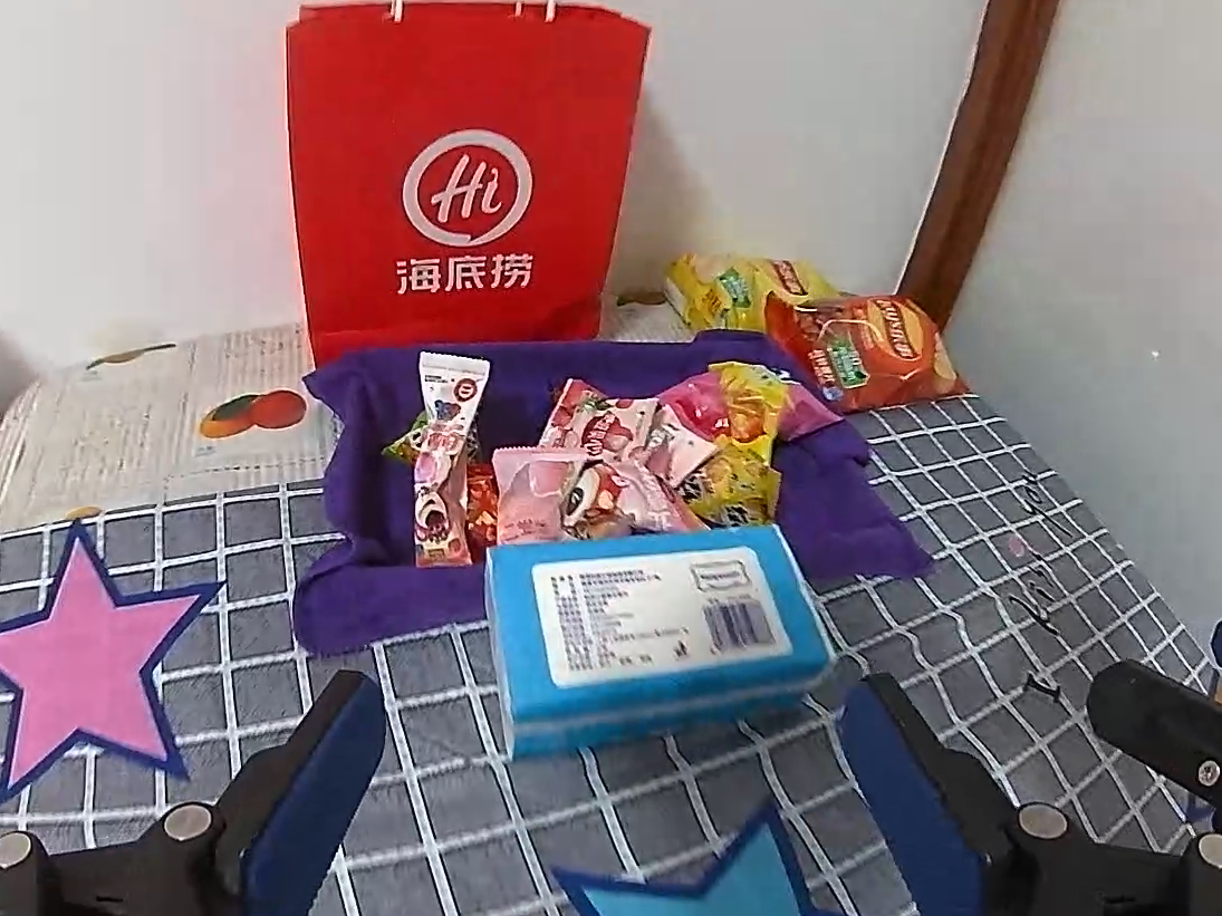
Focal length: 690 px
After a vertical flip (top swapped with bottom), which half of the image would the part of the purple cloth @ [368, 591] be in, left or right? -> Left
If you faced the camera, which of your ears, right or left, would be nearer to the purple cloth @ [368, 591]? -> Right
